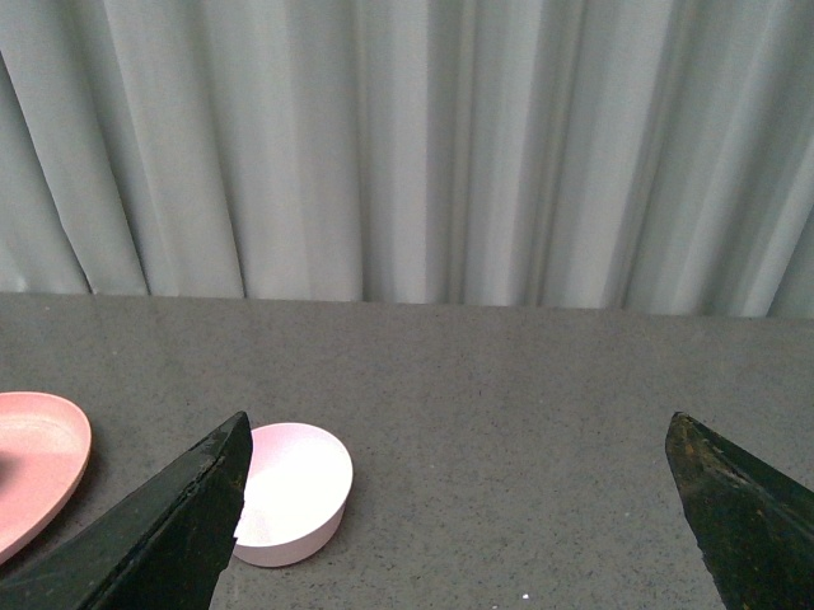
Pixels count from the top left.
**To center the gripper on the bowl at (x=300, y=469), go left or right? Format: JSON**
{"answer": "left"}

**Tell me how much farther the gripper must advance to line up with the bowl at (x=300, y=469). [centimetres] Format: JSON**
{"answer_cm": 24.9}

